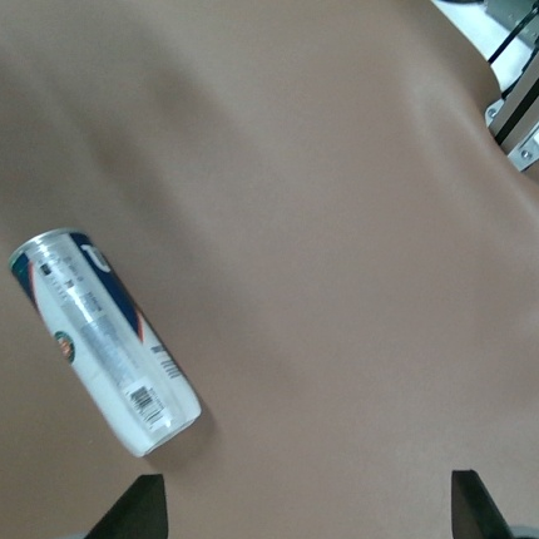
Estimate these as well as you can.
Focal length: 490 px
the can real width: 0.074 m.
distance from camera to the can: 0.414 m.
